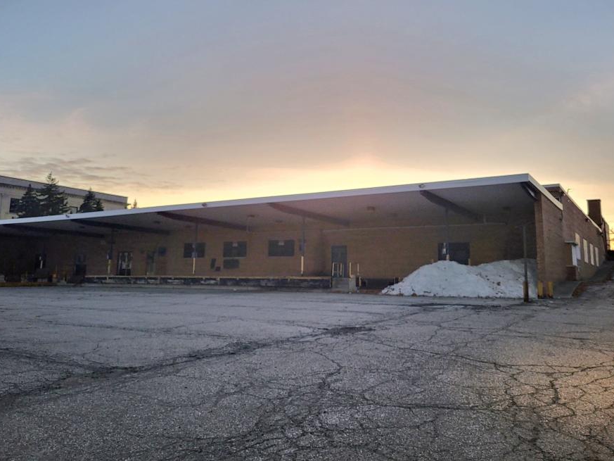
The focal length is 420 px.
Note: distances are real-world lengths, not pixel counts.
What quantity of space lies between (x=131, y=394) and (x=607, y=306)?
16480 mm

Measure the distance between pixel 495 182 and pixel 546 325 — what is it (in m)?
10.2

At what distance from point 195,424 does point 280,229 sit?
30485 mm

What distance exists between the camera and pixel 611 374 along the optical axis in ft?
17.0

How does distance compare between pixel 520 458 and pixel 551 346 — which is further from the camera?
pixel 551 346

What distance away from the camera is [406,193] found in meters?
21.6

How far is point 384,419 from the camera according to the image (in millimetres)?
3656

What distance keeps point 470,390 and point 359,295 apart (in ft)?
59.0

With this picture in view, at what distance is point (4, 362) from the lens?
581cm

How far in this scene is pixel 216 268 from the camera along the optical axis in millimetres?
36458

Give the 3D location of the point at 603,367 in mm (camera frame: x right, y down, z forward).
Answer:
(3876, 1791, 5533)

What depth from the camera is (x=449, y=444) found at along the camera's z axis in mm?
3159

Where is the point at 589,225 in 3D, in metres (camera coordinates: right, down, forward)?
(24.77, -0.43, 37.22)

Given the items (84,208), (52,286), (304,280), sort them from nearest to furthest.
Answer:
(304,280)
(52,286)
(84,208)

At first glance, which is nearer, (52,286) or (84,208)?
(52,286)

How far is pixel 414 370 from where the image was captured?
17.6 feet

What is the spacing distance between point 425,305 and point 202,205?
1642cm

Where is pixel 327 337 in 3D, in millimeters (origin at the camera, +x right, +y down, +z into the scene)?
(382, 1996, 7921)

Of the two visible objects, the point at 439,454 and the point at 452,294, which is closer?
the point at 439,454

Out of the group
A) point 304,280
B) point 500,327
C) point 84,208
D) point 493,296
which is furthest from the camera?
point 84,208

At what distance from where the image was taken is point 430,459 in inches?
115

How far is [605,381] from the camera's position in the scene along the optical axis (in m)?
4.89

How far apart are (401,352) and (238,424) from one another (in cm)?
356
